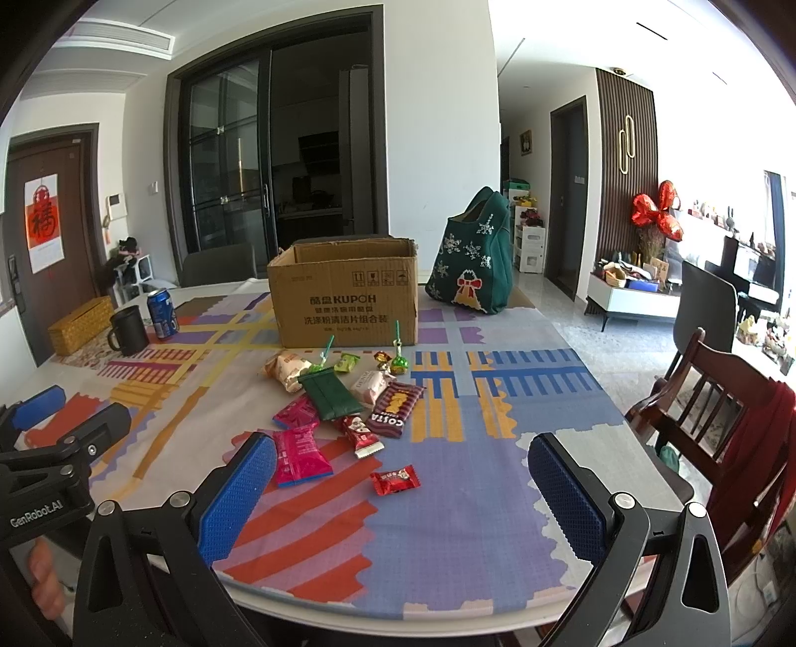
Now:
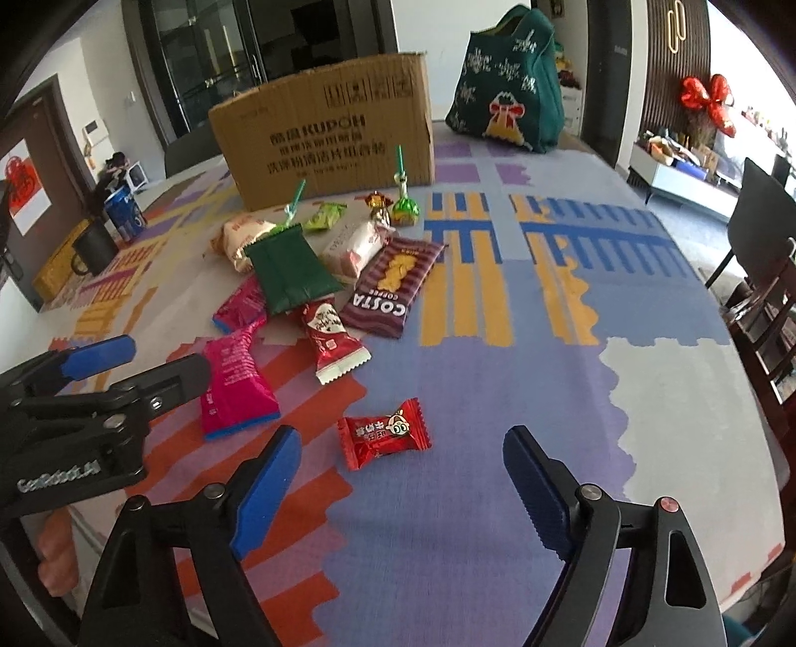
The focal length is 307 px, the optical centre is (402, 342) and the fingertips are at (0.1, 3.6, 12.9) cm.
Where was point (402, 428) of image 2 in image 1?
[406, 475]
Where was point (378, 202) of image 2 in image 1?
[382, 358]
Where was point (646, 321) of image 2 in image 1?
[551, 421]
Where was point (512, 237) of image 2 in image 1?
[466, 381]
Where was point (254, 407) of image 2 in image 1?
[316, 468]
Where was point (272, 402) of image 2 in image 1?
[328, 466]
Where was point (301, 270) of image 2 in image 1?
[339, 397]
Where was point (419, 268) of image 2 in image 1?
[409, 401]
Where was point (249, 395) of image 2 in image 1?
[314, 461]
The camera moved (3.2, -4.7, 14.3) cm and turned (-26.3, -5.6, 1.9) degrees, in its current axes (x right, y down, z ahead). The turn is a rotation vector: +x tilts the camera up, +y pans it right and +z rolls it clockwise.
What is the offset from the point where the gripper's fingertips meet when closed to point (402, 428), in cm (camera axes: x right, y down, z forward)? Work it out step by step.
Match in image 1: (406, 475)
Lens distortion: too large to triangulate
Estimated depth: about 13.8 cm
Right of the camera = (x - centre x) * depth / focal length = (402 - 402) * 13.8 / 307 = 0.0 cm
Down from the camera = (y - centre y) * depth / focal length = (428 - 342) * 13.8 / 307 = 3.9 cm
From the fingertips = (right, down, depth) - fingertips = (0.0, 3.9, 13.8) - (0.1, 3.6, 12.9) = (-0.1, 0.3, 0.9) cm
Between the fingers? maybe
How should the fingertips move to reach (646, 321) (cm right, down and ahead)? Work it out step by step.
Match in image 1: (551, 421)
Lens distortion: too large to triangulate
Estimated depth: about 16.9 cm
Right of the camera: about 17.5 cm
Down from the camera: about -1.5 cm
From the fingertips = (right, down, depth) - fingertips = (17.5, -1.5, 16.9) - (0.1, 3.6, 12.9) = (17.4, -5.1, 4.0) cm
Between the fingers? no
